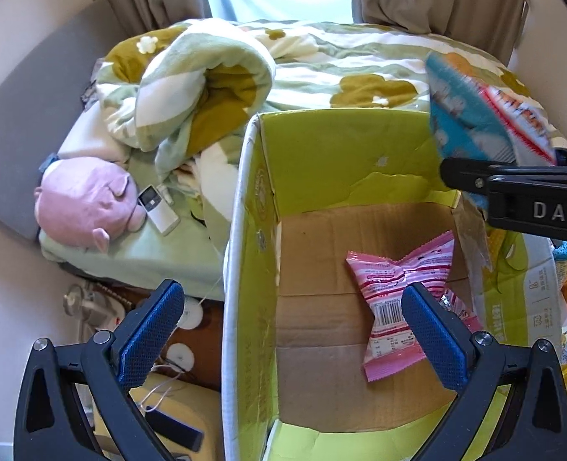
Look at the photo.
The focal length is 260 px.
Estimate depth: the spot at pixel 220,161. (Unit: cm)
about 40.6 centimetres
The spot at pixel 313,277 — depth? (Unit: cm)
about 25.9 centimetres
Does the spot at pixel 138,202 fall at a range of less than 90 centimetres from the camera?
yes
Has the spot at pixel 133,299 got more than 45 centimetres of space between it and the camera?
yes
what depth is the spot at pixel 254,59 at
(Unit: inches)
about 13.1 inches
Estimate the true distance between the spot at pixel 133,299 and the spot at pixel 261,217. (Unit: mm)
about 962 millimetres
